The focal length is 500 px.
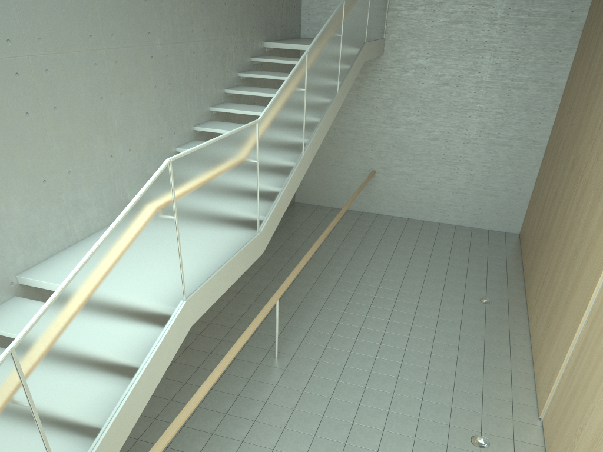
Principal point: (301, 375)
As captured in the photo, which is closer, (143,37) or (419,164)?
(143,37)

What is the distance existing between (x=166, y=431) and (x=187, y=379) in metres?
1.98

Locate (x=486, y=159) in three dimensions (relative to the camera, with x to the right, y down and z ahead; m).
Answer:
(3.47, -4.05, 9.39)

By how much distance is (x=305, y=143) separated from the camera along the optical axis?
5.80 m

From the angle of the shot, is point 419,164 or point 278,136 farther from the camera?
point 419,164

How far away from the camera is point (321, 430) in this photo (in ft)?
16.8

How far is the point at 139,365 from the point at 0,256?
5.47 ft

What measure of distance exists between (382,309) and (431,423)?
2.45 m

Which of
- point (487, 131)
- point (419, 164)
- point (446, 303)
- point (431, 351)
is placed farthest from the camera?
point (419, 164)

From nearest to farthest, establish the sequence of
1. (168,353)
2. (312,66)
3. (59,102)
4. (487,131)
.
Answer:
(168,353) → (59,102) → (312,66) → (487,131)

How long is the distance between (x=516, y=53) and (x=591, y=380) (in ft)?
22.9

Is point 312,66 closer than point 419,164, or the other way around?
point 312,66

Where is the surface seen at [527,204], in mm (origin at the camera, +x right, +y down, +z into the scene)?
(4336, -3288, 9605)

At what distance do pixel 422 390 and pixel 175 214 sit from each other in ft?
11.4

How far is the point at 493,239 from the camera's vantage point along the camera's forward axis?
963cm

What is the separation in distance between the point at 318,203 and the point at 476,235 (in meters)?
3.38

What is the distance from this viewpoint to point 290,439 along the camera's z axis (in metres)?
4.99

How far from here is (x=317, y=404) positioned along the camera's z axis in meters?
5.44

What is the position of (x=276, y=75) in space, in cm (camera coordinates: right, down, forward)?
(-35, -425, 708)

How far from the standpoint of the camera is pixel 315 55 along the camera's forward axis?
18.0 ft

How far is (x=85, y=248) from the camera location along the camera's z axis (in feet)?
15.3

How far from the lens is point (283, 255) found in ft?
28.2

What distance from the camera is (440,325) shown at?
6.93 m
